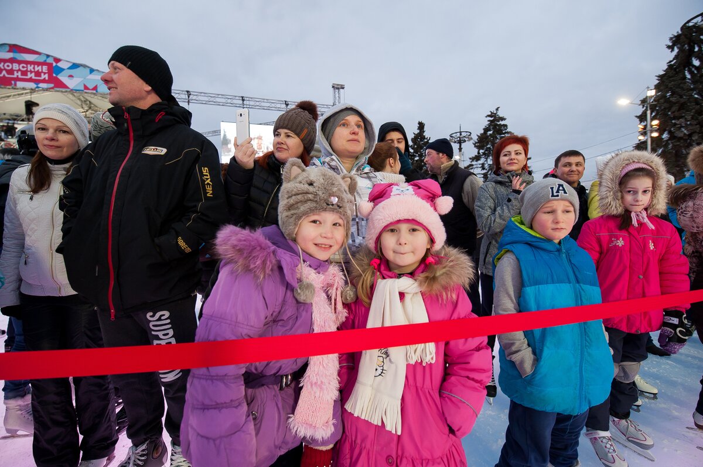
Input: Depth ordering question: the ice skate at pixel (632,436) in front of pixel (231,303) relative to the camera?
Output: No.
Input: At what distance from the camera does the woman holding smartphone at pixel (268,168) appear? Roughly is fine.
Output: In camera coordinates, the woman holding smartphone at pixel (268,168) has a depth of 1375 millimetres.
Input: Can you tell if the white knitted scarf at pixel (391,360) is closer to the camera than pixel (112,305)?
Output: Yes.
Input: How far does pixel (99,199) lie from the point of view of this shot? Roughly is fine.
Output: Measured from the camera, pixel (99,199) is 1112 millimetres away.
